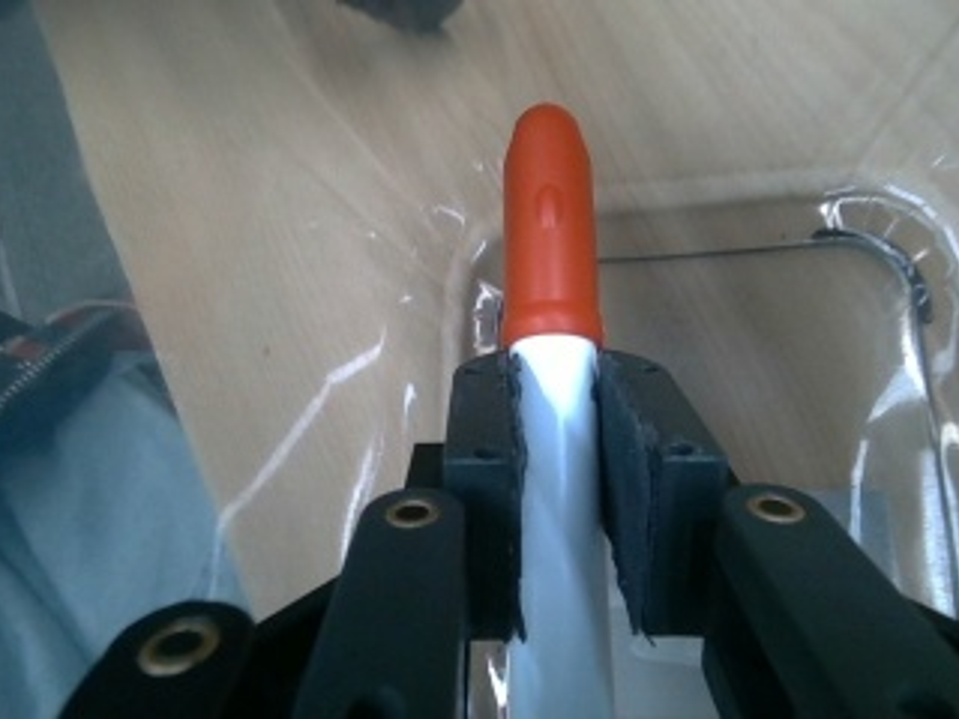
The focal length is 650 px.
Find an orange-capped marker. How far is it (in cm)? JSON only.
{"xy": [549, 220], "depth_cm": 11.3}
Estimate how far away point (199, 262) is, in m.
0.193
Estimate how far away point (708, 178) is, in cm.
17.0
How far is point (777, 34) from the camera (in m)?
0.172
